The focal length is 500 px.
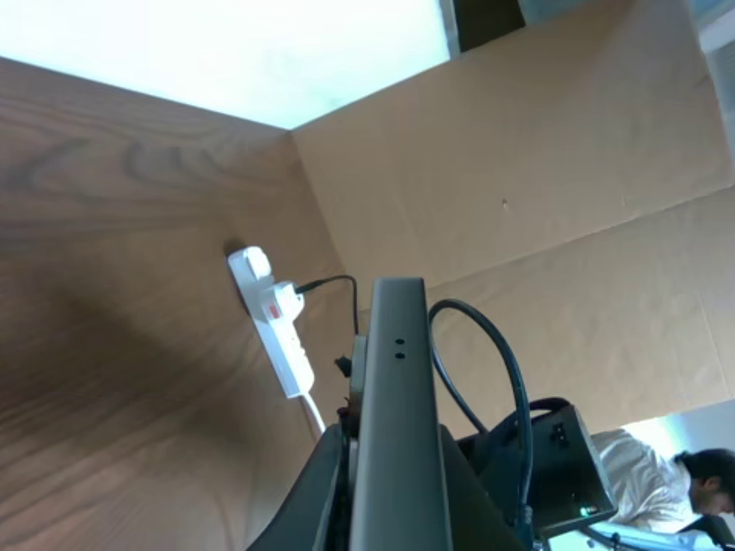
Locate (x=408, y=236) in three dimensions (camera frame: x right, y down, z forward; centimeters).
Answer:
(8.5, -8.0, 101.6)

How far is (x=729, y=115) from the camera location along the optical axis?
2.973 metres

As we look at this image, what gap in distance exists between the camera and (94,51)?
0.472 m

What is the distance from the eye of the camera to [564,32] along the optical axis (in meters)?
0.873

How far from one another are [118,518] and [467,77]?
866mm

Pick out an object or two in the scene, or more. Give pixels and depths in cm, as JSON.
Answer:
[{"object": "cardboard wall", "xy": [550, 182], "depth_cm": 93.2}]

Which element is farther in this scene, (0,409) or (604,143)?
(604,143)

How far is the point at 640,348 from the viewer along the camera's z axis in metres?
0.951

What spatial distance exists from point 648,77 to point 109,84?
0.848m

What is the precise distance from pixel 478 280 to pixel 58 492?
2.615 feet

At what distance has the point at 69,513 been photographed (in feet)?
1.140

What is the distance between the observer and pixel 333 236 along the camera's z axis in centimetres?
105.4

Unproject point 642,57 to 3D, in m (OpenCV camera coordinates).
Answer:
(0.489, -0.388, 0.848)

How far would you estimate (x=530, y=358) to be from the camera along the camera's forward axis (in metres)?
1.004

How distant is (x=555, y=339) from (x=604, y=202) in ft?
0.934

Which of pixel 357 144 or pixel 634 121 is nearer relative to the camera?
pixel 634 121

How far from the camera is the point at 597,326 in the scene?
0.963 m
